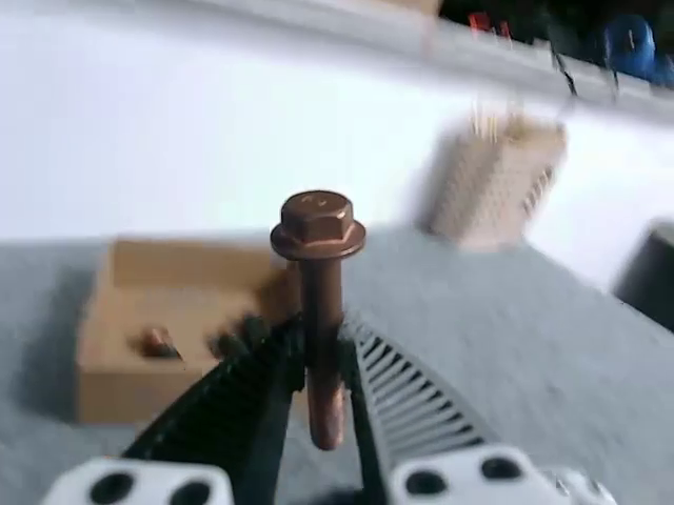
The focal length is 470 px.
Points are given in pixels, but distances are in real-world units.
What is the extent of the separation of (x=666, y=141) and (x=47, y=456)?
43.55 inches

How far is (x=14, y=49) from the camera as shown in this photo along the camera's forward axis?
0.365 meters

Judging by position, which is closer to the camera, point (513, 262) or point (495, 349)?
point (495, 349)

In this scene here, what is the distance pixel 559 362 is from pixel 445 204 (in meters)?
0.288

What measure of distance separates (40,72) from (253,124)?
18.9 centimetres

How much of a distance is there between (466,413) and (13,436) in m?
0.282

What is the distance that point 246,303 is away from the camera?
16.91 inches

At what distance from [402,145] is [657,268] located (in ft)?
2.983

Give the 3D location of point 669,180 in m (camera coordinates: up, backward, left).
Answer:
(0.152, -1.028, -0.716)

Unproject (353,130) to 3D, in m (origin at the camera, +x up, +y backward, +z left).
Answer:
(0.143, -0.566, -0.019)

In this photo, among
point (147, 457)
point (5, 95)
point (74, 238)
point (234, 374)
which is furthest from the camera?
point (74, 238)

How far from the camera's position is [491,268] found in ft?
2.136

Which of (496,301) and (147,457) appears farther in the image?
(496,301)

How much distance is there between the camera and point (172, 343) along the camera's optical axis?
360 mm

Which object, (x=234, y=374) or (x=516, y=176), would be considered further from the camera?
(x=516, y=176)

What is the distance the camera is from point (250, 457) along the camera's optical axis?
8.4 cm

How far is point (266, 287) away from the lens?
1.441 ft

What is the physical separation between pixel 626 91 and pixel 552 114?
171 mm

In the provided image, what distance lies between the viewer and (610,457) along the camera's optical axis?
0.374 m

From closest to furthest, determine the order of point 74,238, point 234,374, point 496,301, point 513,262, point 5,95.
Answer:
point 234,374, point 5,95, point 74,238, point 496,301, point 513,262

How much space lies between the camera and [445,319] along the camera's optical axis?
1.647 ft

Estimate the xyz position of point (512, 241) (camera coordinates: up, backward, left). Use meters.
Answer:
(0.014, -0.748, -0.274)

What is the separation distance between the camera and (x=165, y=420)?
0.293 ft
